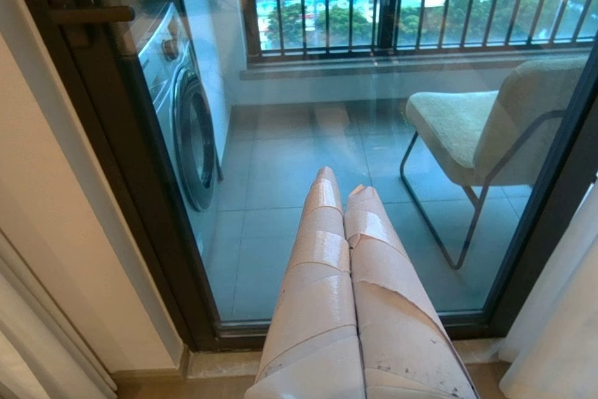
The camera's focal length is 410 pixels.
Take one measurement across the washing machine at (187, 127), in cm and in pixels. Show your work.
Physical size ~ 10.5 cm
Edge pixels: (162, 134), (211, 121)
Apparent size = sqrt((211 - 162)**2 + (134 - 121)**2) = 51 px
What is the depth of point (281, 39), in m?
0.715
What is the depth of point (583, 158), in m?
0.863
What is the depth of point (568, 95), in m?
0.791
